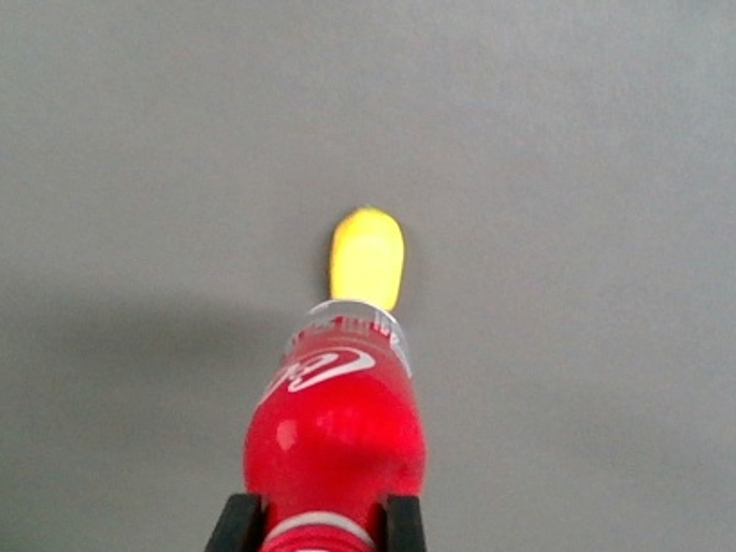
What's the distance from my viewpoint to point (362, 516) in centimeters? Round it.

I'd estimate 14cm.

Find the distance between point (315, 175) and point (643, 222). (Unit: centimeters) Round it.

25cm or so.

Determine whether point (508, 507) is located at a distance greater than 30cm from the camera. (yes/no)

yes

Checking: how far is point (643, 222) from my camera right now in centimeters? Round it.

52cm.

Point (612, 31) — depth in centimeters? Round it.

It's roughly 50cm from the lens.

